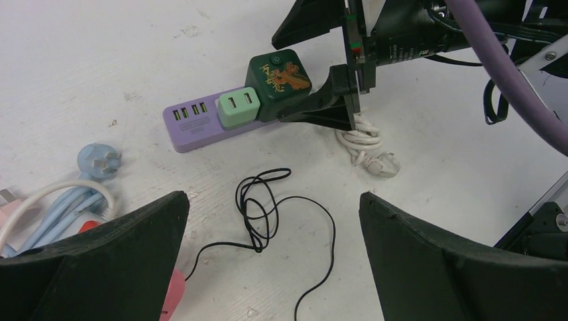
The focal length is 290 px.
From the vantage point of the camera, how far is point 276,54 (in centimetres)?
31.1

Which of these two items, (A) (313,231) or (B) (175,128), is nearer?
(B) (175,128)

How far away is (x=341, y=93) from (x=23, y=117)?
1.131ft

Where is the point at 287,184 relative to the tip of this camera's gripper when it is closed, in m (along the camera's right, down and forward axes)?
(0.012, 0.009, 0.228)

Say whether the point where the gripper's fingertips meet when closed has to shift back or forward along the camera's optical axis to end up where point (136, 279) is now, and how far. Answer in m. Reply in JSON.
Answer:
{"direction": "back", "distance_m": 0.051}

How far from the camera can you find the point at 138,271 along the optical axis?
10.0 cm

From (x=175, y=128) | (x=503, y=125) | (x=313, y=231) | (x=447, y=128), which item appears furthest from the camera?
(x=503, y=125)

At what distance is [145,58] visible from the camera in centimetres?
36.5

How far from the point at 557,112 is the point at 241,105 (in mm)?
627

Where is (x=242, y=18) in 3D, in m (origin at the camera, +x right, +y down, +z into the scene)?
(-0.057, -0.210, 0.416)

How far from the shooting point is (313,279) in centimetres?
35.9

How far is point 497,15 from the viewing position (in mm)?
205

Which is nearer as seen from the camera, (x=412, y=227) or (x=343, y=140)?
(x=412, y=227)

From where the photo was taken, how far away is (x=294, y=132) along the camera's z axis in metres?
0.397

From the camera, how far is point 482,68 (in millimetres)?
524

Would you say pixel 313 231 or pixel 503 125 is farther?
pixel 503 125

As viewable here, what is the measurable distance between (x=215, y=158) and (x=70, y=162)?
157mm

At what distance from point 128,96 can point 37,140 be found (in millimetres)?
105

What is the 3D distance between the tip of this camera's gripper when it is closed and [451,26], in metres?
0.188

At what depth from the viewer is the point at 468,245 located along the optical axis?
0.080 meters

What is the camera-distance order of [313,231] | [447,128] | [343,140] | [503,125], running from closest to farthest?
[313,231]
[343,140]
[447,128]
[503,125]

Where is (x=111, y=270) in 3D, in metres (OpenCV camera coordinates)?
(-0.050, 0.031, 0.085)

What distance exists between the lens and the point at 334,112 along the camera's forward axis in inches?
10.95

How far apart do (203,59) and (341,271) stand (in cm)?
33.1

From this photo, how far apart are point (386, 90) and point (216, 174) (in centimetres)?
29.3

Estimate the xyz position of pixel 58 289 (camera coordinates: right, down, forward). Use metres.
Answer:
(-0.051, 0.029, 0.065)

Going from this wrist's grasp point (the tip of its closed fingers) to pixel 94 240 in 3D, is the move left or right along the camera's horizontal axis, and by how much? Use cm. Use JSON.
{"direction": "left", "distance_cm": 5.0}
